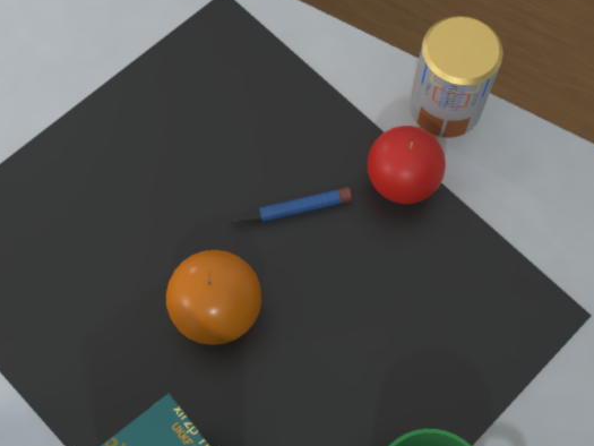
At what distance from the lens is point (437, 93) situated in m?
0.799

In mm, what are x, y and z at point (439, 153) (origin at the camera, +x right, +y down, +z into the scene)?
(133, -65, 799)

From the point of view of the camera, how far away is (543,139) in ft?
2.851

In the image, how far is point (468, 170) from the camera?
0.857 metres

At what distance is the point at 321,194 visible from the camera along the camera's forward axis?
2.736 feet

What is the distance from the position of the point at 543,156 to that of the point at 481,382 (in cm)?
24.2

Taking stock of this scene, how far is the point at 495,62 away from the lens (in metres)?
0.775

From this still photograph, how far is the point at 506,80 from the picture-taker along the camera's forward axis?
6.255 ft

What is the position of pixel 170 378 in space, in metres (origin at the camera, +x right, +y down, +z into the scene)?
(-0.114, 0.140, 0.781)

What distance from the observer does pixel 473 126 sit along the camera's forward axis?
34.01 inches

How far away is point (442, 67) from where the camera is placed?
774 millimetres

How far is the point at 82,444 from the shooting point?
2.494ft

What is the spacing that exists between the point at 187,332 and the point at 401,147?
254 mm

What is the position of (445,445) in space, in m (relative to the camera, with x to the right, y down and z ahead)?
(0.119, 0.178, 0.684)
